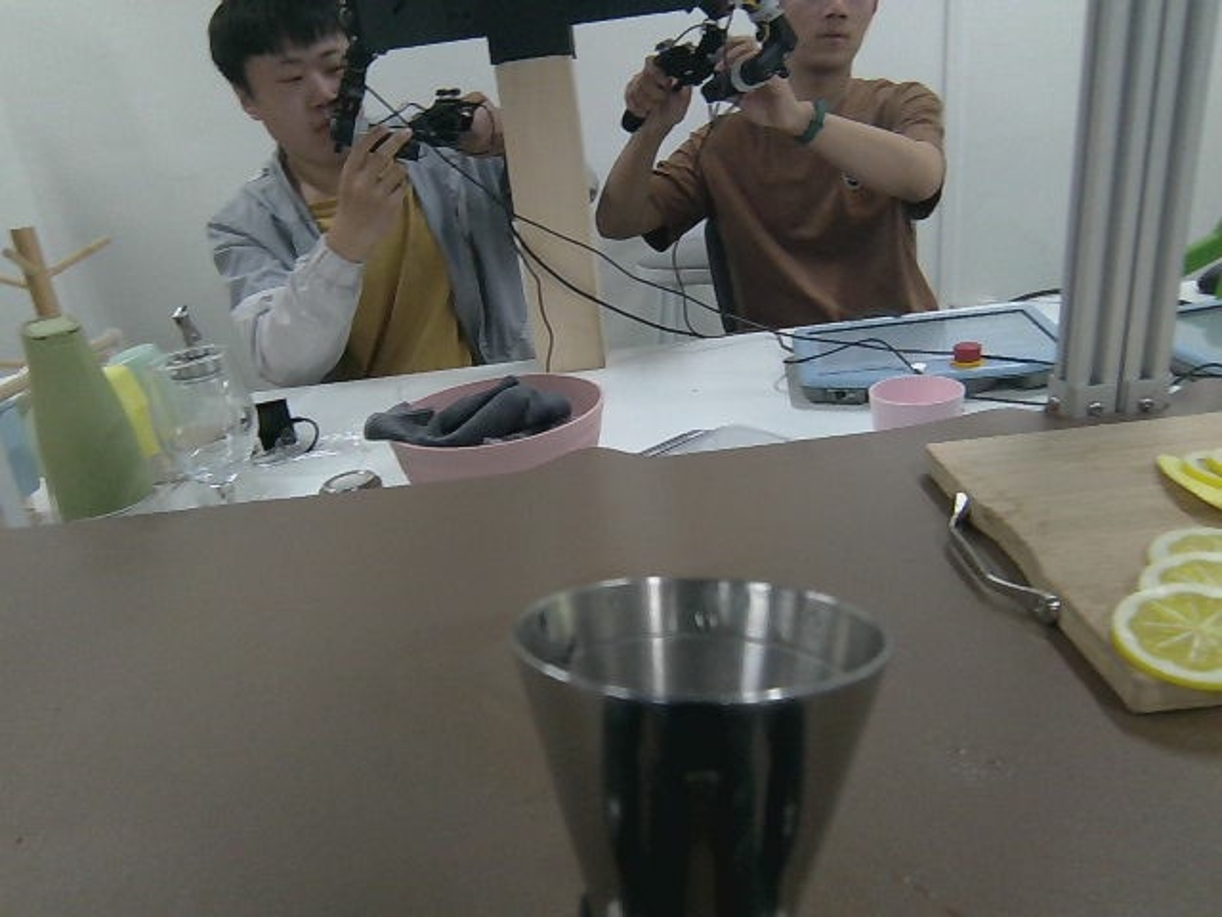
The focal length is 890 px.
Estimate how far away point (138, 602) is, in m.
0.563
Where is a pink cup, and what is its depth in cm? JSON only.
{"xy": [902, 400], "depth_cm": 88.8}
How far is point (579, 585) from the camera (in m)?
0.508
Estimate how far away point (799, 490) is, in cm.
57.4
